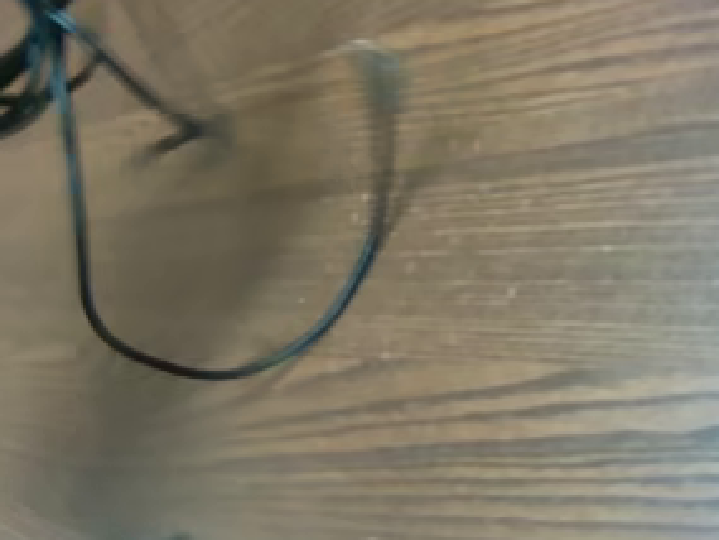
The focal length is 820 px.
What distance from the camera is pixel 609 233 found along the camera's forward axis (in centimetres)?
32.0

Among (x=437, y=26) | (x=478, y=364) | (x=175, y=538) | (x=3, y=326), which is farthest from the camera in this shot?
(x=3, y=326)

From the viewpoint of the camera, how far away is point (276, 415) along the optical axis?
16.38 inches

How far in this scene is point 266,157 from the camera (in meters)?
0.462

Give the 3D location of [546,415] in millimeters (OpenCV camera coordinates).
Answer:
(72, 57, 321)

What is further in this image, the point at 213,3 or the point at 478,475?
the point at 213,3

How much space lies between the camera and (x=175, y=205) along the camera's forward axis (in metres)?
0.511

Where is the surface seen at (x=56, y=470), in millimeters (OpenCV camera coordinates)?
(-208, 137, 542)

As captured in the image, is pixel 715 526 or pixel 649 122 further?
pixel 649 122

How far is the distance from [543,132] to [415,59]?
86mm

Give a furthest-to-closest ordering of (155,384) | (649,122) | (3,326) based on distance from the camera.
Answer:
1. (3,326)
2. (155,384)
3. (649,122)

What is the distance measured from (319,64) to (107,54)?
232 millimetres

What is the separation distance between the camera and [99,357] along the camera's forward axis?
1.756 feet

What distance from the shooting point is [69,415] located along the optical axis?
0.545 meters

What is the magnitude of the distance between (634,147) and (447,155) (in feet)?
0.284

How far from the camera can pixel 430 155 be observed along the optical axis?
38.6 cm

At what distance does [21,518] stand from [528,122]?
1.465 feet

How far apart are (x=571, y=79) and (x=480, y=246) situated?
0.077 m

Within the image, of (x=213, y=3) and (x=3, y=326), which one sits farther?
(x=3, y=326)

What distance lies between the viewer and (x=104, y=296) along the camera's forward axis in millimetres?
545

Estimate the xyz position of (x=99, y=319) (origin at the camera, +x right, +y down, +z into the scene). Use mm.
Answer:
(-176, 33, 545)

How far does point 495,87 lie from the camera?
369 mm

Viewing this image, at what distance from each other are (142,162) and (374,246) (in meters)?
0.221
